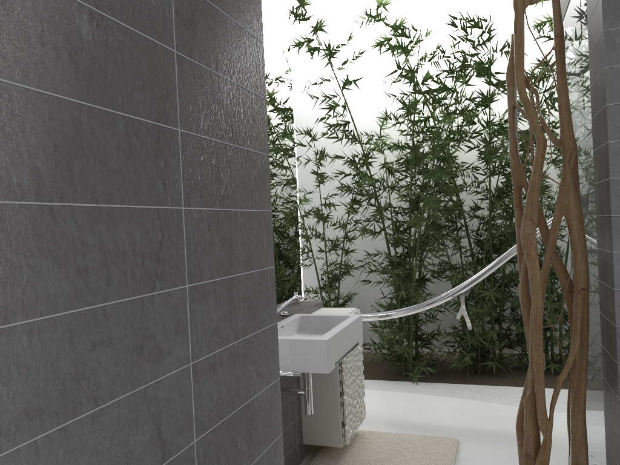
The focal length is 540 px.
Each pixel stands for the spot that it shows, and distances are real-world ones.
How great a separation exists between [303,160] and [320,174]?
1225 millimetres

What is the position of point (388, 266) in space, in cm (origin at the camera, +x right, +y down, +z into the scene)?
(86, 37, 589)

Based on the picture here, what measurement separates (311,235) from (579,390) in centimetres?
471

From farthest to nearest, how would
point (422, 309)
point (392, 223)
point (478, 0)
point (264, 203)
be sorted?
point (478, 0)
point (392, 223)
point (422, 309)
point (264, 203)

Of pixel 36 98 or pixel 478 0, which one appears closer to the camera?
pixel 36 98

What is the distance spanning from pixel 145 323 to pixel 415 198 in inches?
195

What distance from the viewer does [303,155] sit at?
21.9 feet

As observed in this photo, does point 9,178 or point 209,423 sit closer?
point 9,178

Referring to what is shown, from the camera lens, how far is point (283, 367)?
240cm

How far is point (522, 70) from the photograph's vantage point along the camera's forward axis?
2.06 metres

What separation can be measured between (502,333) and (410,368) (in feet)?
4.82

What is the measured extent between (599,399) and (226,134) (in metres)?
2.13

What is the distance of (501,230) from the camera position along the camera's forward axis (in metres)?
5.33

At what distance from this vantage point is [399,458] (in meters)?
3.02

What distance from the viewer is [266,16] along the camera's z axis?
10.4 ft

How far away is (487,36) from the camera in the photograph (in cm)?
594

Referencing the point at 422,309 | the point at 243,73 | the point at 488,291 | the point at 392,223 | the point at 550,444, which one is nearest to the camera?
the point at 243,73

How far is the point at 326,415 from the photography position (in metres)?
3.04

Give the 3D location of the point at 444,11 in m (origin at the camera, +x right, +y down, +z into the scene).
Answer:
(1.52, -2.50, 6.08)

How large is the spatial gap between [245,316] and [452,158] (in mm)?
5175

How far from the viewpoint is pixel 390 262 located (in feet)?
18.1

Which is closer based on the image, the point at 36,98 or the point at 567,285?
the point at 36,98

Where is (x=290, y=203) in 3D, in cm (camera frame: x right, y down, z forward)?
(-13, -19, 342)
